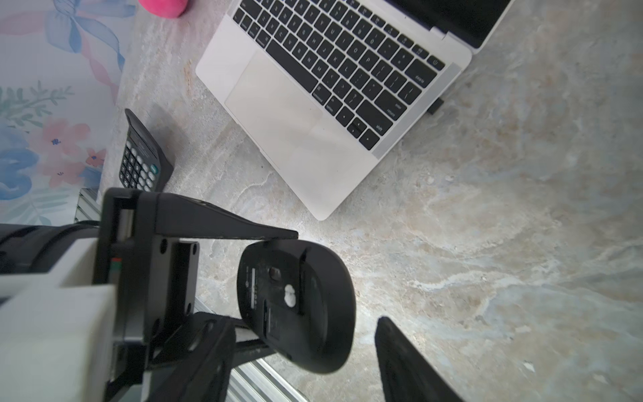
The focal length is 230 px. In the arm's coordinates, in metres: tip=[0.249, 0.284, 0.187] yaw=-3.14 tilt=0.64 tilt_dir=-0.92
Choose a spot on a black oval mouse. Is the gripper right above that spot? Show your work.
Black oval mouse: pixel (312, 313)
Spot straight below the gripper: (314, 323)
Error right in the picture ≈ -0.001 m
Error up in the picture ≈ 0.004 m
Picture right, in the arm's axes = (cos(yaw), sin(yaw)) = (cos(-3.14), sin(-3.14)) = (-1.000, -0.002)
Picture up, in the arm's axes = (-sin(yaw), cos(yaw)) = (0.002, -1.000)
Move = error right · picture right + error up · picture up = -0.001 · (-1.000, -0.002) + 0.004 · (0.002, -1.000) = (0.001, -0.004) m
New position = tip + move = (0.249, 0.284) + (0.001, -0.004) = (0.250, 0.280) m
Length of the move = √(0.001² + (-0.004)²) = 0.004 m
Lined up (within 0.02 m)? 0.004 < 0.02, so yes
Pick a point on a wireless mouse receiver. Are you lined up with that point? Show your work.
Wireless mouse receiver: pixel (435, 105)
Spot straight below the gripper: (314, 323)
Error right in the picture ≈ 0.063 m
Error up in the picture ≈ 0.146 m
Picture right, in the arm's axes = (cos(yaw), sin(yaw)) = (cos(-3.14), sin(-3.14)) = (-1.000, -0.002)
Picture up, in the arm's axes = (-sin(yaw), cos(yaw)) = (0.002, -1.000)
Move = error right · picture right + error up · picture up = 0.063 · (-1.000, -0.002) + 0.146 · (0.002, -1.000) = (-0.063, -0.146) m
New position = tip + move = (0.249, 0.284) + (-0.063, -0.146) = (0.186, 0.138) m
Length of the move = √((-0.063)² + (-0.146)²) = 0.159 m
Lined up (within 0.02 m)? 0.159 ≥ 0.02, so no
